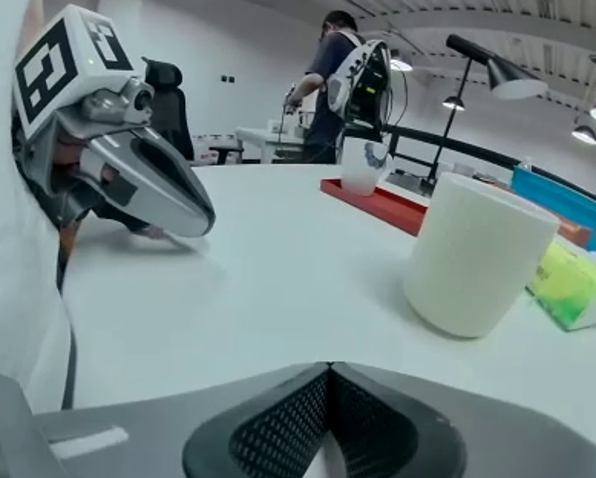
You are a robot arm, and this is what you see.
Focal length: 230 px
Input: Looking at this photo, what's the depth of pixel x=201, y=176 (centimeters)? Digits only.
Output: 41.0
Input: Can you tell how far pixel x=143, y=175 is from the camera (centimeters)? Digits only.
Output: 14.9
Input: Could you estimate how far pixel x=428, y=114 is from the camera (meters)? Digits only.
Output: 5.016
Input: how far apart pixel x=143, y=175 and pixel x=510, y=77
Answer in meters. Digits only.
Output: 0.748
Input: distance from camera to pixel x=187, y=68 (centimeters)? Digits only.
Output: 289.2
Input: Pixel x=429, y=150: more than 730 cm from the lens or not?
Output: no
